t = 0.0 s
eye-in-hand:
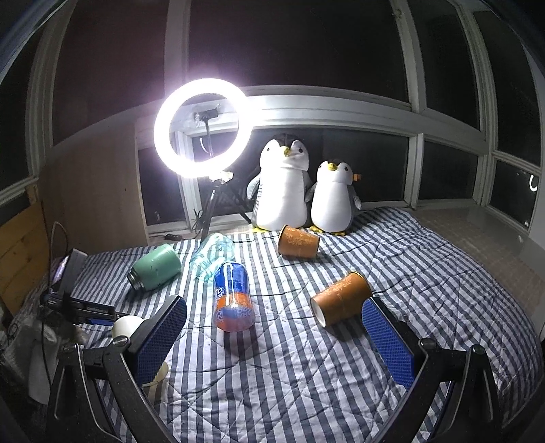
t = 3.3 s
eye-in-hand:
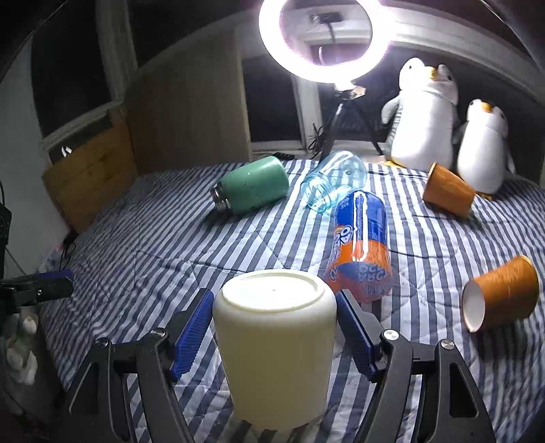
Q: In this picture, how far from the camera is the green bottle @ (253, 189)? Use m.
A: 0.323 meters
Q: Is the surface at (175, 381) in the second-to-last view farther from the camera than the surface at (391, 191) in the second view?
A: no
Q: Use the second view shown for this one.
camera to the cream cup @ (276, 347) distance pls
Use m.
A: 0.086 meters
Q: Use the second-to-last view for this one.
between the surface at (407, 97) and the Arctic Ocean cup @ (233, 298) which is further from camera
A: the surface at (407, 97)
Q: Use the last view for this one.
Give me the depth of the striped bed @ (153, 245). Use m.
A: 0.333 meters
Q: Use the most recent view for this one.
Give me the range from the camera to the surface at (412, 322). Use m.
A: 0.159 meters
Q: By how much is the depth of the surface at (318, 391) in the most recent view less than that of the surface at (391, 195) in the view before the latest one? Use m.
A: 0.695 meters
